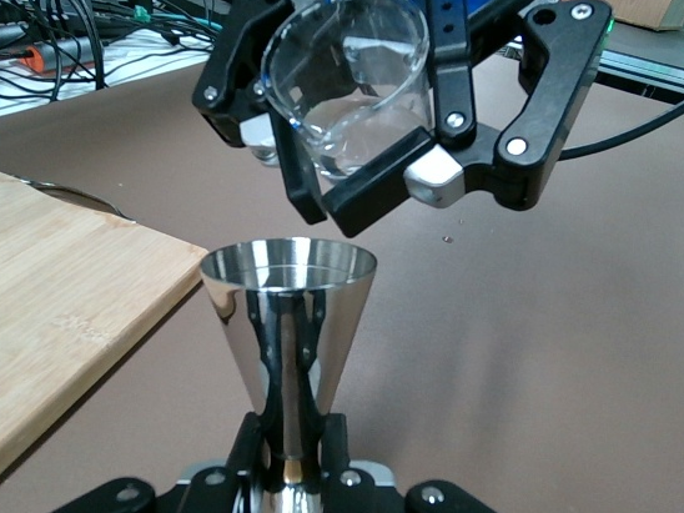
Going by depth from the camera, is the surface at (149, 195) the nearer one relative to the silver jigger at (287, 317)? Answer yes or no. No
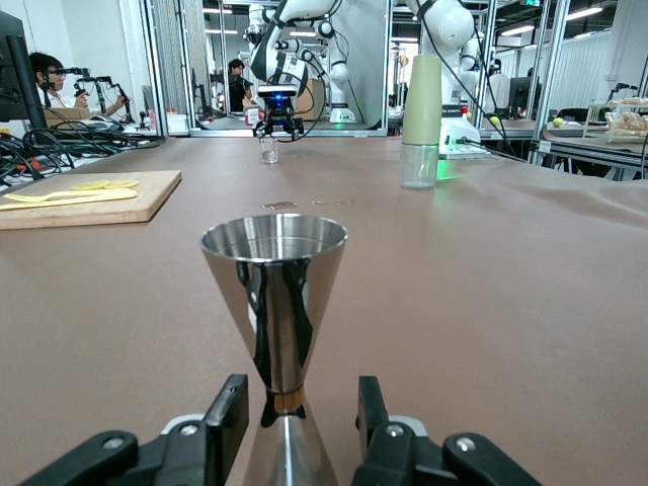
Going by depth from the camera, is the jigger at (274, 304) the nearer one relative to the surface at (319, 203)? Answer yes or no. Yes
